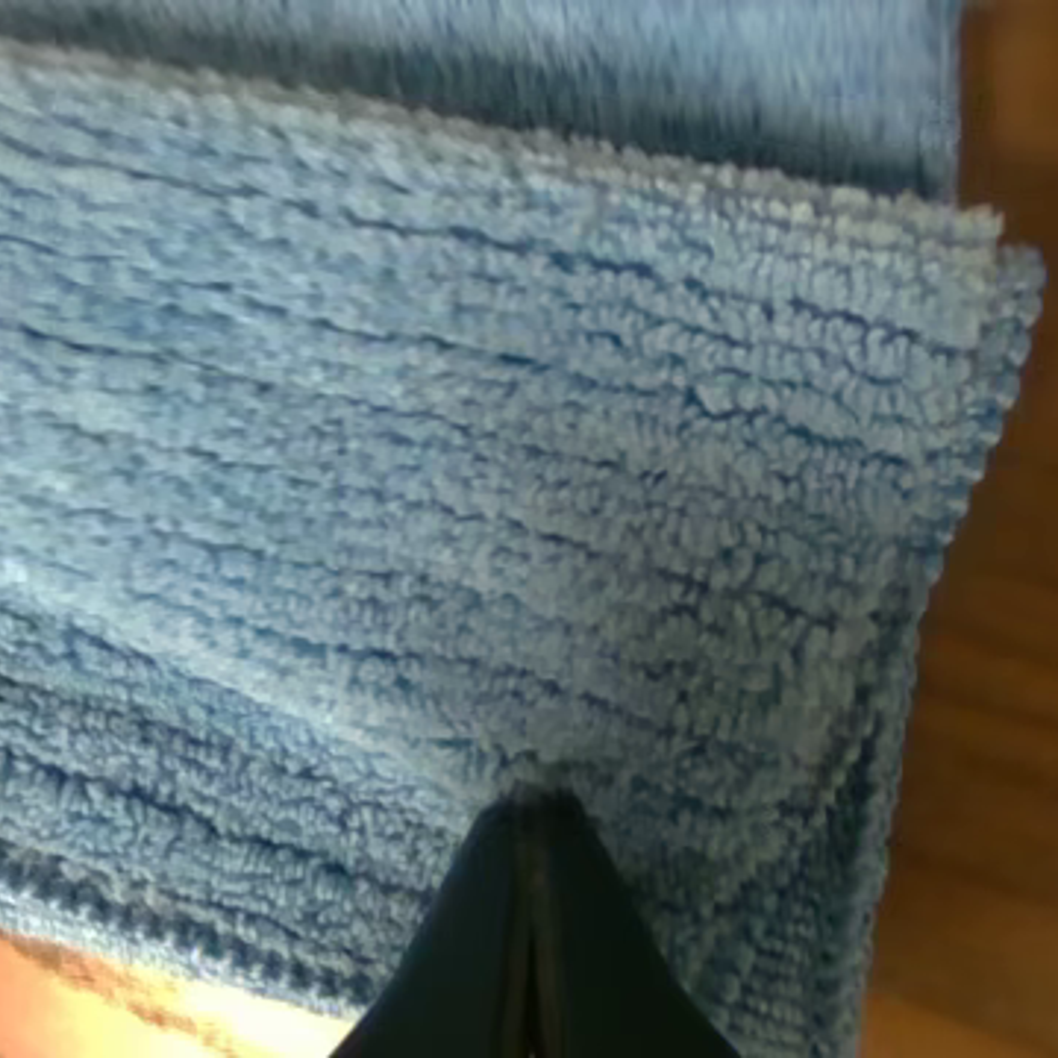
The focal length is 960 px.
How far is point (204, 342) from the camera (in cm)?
10.6
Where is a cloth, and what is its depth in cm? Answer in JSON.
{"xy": [263, 465], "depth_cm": 10.6}
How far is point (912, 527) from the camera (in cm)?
9.8
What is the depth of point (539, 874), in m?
0.08
